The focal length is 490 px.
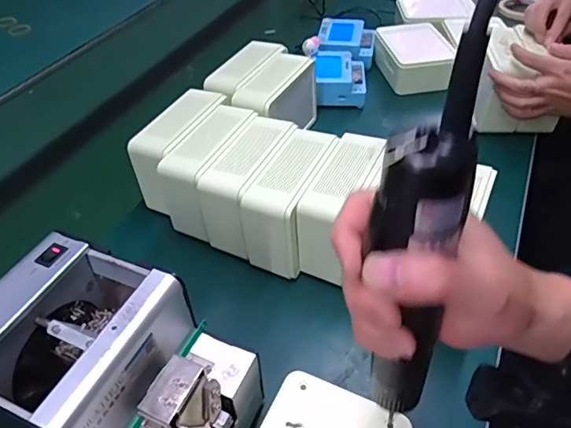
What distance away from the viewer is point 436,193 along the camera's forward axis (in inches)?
7.93

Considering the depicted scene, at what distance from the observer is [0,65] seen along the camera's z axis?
990 millimetres

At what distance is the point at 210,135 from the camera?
547 mm

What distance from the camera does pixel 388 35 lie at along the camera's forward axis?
33.26 inches

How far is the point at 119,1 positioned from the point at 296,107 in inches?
26.04

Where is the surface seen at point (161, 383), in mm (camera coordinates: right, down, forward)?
(-85, 116, 337)

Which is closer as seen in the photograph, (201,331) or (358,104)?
(201,331)

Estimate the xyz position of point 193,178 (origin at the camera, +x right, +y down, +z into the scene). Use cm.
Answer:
(-9.3, -3.6, 49.9)

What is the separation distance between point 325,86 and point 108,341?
1.759ft

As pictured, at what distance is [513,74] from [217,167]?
1.313 ft

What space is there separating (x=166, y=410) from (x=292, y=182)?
9.62 inches

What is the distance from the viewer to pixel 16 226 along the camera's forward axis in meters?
0.73

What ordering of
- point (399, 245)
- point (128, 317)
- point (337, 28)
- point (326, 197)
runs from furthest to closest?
point (337, 28), point (326, 197), point (128, 317), point (399, 245)

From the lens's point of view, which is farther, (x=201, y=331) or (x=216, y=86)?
(x=216, y=86)

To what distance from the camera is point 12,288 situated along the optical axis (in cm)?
34.8

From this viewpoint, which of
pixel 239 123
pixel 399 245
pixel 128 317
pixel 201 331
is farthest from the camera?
pixel 239 123

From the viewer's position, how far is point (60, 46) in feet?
3.51

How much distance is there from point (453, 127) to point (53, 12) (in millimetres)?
1115

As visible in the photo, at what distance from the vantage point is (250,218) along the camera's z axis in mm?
485

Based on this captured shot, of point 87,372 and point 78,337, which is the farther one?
point 78,337

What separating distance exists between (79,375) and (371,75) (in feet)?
2.24

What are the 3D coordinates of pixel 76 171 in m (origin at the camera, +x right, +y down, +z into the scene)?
(-0.340, -0.068, 0.799)

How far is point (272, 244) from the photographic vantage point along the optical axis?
1.615 ft
